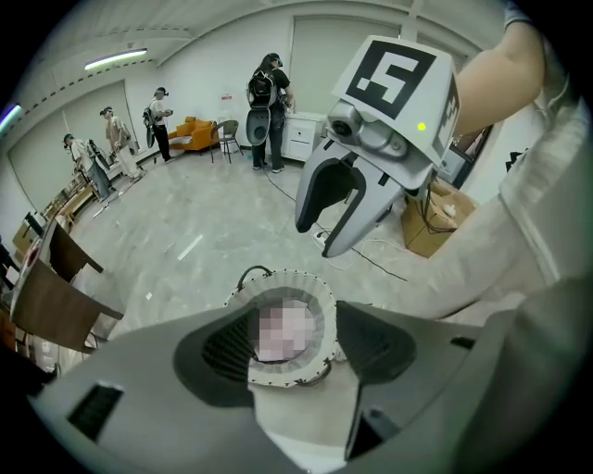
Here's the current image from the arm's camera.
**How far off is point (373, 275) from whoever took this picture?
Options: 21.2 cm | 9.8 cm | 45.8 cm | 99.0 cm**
99.0 cm

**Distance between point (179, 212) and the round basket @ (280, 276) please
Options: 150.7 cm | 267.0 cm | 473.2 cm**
150.7 cm

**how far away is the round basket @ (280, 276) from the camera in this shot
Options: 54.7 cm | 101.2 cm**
54.7 cm

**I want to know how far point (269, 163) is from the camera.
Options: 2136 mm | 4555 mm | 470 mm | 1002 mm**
2136 mm

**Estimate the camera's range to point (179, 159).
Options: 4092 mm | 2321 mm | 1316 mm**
2321 mm

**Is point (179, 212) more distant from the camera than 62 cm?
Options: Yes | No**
Yes

